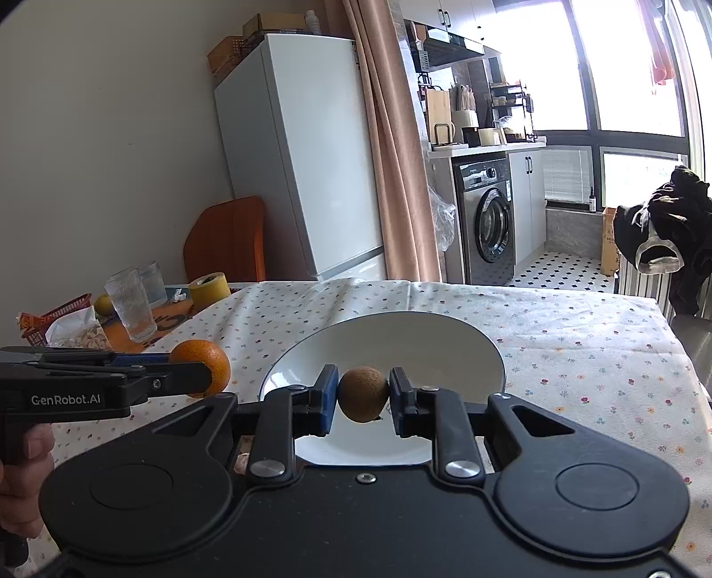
Q: Which would the camera see as farther away: the brown kiwi located at (x=363, y=394) or the flowered cloth located at (x=578, y=347)?
[A] the brown kiwi [B] the flowered cloth
A: B
Q: Depth comparison between the spot at (x=240, y=177) and the plate located at (x=427, y=338): which is farther?
[A] the plate located at (x=427, y=338) [B] the spot at (x=240, y=177)
A: B
Q: The spot at (x=474, y=293) vs the spot at (x=284, y=439): is the first one nearer the camera?
[A] No [B] Yes
A: A
